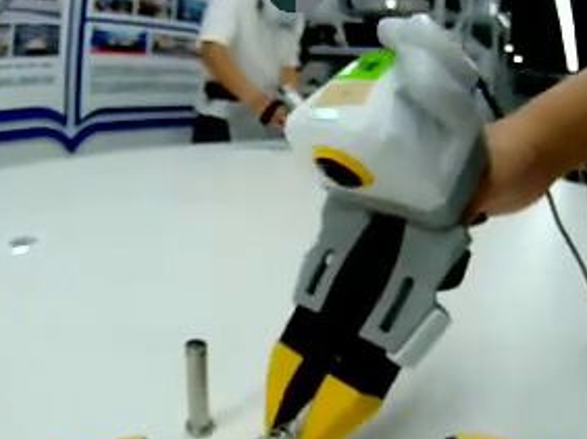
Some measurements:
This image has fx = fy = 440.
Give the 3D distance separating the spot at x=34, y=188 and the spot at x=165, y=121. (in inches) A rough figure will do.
79 inches
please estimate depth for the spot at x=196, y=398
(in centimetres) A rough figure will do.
21 centimetres
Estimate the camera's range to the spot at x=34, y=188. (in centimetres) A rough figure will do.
73 centimetres
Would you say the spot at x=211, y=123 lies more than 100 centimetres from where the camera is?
yes
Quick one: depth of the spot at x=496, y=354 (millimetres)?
321 millimetres
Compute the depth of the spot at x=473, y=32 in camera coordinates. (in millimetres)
3141 millimetres
